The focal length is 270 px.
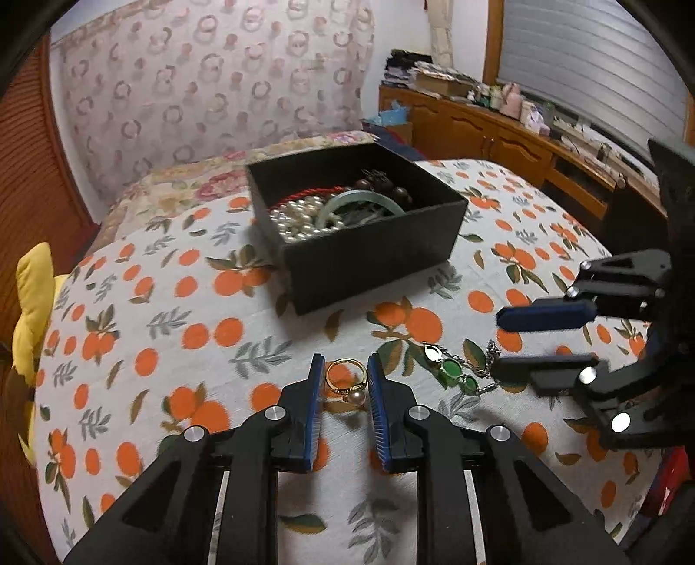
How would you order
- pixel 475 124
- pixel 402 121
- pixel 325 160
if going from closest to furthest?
pixel 325 160, pixel 475 124, pixel 402 121

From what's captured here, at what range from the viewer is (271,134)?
1.70m

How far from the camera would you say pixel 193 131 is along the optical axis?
1.38 m

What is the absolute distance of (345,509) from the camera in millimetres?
95

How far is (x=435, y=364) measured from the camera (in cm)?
14.6

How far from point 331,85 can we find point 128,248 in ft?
6.71

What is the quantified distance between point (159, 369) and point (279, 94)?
204.9 cm

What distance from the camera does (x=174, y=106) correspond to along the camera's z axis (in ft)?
3.83

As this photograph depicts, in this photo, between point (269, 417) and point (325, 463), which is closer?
point (269, 417)

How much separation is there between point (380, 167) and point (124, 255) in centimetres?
28.0

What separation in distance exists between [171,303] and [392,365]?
163 mm

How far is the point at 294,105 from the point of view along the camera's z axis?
1593 millimetres

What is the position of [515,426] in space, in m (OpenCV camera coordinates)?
(0.097, 0.075, 0.118)

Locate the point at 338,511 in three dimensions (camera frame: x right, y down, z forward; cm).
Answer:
(-0.4, 10.0, 9.4)

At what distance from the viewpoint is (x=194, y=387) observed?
0.428 ft

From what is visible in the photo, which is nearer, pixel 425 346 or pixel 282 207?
pixel 425 346

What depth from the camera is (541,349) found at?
15.0 centimetres

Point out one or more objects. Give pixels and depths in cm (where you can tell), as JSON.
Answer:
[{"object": "jade bangle", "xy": [361, 202]}, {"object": "wooden cabinet", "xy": [500, 131], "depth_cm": 106.1}, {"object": "green-stone bracelet", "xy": [454, 370]}, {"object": "yellow plush", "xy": [35, 304]}, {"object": "pearl", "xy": [357, 396], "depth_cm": 13.3}, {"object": "open black box", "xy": [369, 265], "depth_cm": 16.2}]
